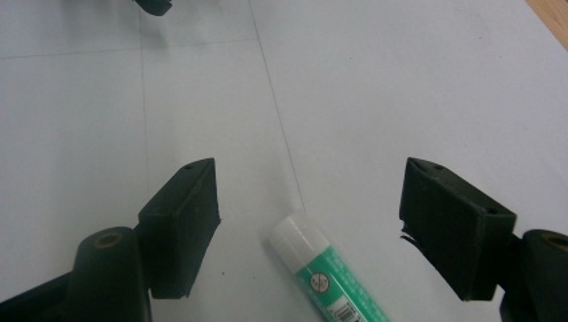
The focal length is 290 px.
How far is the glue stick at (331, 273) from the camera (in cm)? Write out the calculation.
Real span ≈ 2.4 cm
Edge pixels: (307, 293), (345, 263)
Span in the image = sqrt((345 - 307)^2 + (293 - 263)^2) = 48 px
Depth = focal length * real span / span in the image = 290 * 2.4 / 48 = 14.5 cm
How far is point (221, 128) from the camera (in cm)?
19.9
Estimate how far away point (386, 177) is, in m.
0.200
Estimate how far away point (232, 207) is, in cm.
17.7
